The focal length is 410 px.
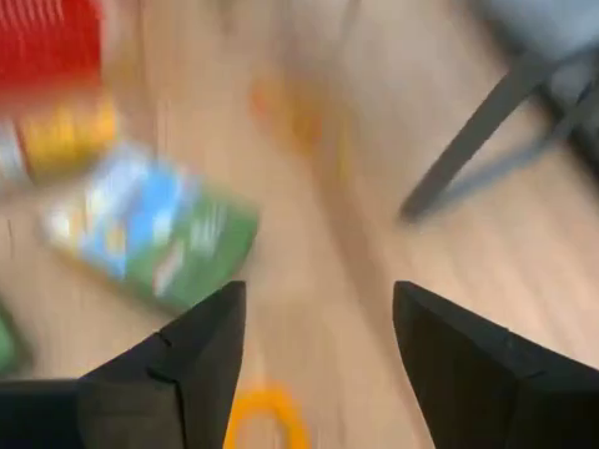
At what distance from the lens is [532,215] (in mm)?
337

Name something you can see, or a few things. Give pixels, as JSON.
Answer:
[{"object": "yellow ring", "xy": [261, 418]}]

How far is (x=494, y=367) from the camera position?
0.066 meters

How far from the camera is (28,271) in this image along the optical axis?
221 mm

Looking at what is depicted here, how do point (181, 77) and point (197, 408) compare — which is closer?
point (197, 408)

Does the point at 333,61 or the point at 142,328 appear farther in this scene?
the point at 333,61

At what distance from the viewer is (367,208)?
30.0cm

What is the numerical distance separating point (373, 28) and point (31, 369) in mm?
407

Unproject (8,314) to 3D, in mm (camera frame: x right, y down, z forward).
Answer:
(-154, 48, 208)

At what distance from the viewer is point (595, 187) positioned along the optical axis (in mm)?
375

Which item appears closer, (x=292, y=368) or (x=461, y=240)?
(x=292, y=368)

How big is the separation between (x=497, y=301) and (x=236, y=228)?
19.0 centimetres

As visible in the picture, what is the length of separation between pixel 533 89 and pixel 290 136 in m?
0.170

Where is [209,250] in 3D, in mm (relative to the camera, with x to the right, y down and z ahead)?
(-51, 14, 226)

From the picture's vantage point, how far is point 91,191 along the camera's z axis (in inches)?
8.82

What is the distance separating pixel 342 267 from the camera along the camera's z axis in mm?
271

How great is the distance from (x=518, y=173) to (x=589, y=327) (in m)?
0.136

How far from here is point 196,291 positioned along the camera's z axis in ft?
0.697
